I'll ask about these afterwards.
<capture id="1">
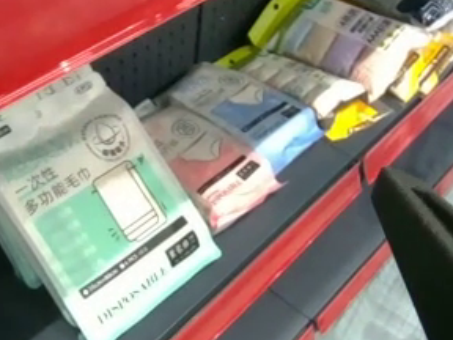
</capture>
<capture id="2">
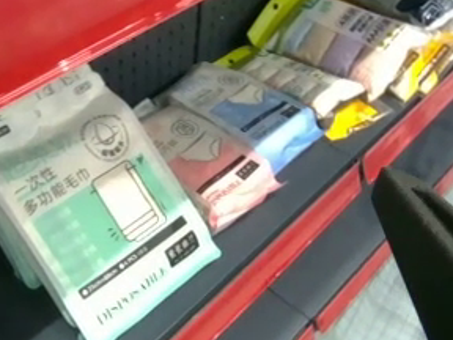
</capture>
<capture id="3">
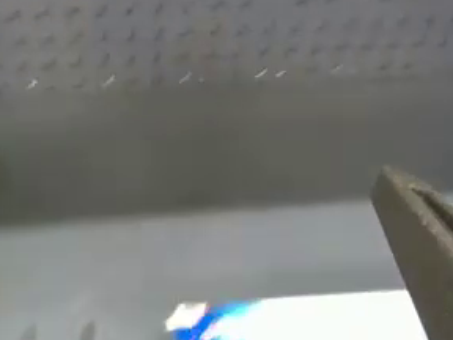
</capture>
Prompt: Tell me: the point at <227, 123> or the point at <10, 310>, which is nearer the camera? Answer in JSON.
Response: {"value": "point at <10, 310>"}

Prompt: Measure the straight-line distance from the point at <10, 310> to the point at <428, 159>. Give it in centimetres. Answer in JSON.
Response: {"value_cm": 35.6}

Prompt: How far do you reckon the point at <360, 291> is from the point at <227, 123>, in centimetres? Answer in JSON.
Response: {"value_cm": 19.9}

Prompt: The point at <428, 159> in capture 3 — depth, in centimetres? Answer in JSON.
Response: {"value_cm": 46.7}

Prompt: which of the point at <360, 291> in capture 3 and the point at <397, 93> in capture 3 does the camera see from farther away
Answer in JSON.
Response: {"value": "point at <397, 93> in capture 3"}

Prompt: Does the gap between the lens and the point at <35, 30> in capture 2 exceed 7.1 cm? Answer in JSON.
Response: {"value": true}

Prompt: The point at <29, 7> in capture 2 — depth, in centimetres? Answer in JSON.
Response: {"value_cm": 16.2}

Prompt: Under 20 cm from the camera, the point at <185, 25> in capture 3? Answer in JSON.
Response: {"value": false}

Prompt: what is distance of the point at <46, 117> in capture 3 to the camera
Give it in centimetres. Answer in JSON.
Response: {"value_cm": 47.3}

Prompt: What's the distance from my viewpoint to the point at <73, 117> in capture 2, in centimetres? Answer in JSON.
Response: {"value_cm": 54.9}

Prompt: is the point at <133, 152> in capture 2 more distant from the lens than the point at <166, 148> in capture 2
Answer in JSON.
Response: {"value": false}

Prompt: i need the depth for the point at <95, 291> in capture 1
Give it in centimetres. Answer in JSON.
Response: {"value_cm": 48.6}

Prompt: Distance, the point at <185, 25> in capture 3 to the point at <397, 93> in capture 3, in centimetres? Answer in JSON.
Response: {"value_cm": 21.7}

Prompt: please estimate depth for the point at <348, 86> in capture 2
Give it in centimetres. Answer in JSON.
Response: {"value_cm": 77.4}

